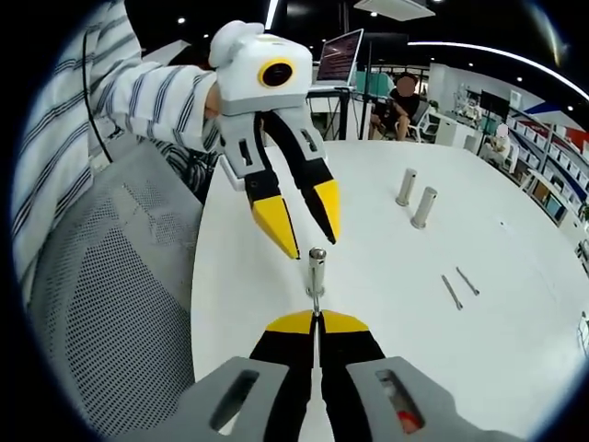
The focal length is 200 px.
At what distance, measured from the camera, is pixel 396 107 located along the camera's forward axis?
5.578 ft

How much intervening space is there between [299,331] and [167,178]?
0.310 m

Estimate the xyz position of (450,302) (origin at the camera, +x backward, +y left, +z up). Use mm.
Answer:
(-172, -170, -92)

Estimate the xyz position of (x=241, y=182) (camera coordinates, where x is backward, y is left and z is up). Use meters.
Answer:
(-0.136, 0.049, 0.031)

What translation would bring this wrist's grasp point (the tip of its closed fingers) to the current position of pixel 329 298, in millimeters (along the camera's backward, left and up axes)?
(-64, -19, -14)

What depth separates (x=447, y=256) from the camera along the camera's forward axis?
0.737ft

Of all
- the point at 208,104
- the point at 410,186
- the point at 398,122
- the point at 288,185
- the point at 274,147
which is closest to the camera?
the point at 208,104

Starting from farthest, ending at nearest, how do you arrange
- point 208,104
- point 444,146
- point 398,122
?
point 398,122
point 444,146
point 208,104

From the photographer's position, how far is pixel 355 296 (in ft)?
0.626

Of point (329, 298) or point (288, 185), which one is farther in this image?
point (288, 185)

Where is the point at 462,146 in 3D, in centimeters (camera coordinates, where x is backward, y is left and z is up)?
(-238.0, -270.4, 136.5)

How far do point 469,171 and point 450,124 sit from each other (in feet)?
9.271

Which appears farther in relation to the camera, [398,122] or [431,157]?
[398,122]

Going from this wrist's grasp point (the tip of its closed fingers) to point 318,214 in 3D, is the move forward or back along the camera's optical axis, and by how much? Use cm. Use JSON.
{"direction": "forward", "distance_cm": 2.7}

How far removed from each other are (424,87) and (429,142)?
274.9 centimetres

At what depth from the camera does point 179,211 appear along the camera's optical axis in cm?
26.3

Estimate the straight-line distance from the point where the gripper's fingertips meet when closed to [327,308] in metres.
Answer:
0.061

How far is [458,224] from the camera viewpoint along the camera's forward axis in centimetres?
27.9

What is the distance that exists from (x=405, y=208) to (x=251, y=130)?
277 mm

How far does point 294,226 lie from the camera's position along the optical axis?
27.3cm

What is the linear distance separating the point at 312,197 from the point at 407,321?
0.512 ft

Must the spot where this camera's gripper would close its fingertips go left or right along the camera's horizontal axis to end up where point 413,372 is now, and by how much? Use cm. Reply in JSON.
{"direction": "right", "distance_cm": 3.2}

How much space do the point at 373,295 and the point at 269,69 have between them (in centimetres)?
22.6

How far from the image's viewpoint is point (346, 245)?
0.246m

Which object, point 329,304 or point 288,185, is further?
point 288,185

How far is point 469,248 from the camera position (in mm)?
234

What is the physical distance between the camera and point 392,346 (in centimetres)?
14.5
